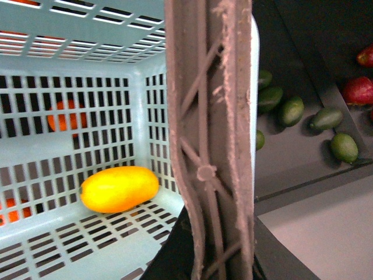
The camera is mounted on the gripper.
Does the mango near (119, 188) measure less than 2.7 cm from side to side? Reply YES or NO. NO
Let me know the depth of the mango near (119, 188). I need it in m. 0.295 m
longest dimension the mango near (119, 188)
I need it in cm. 10.3 cm
